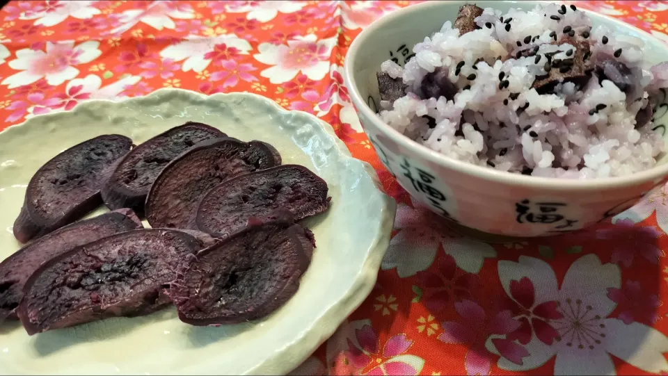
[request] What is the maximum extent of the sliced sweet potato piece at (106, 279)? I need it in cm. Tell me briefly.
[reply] Somewhere around 6.5 cm.
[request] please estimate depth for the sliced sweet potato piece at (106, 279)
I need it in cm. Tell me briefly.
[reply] The camera is 19.5 cm from the sliced sweet potato piece at (106, 279).
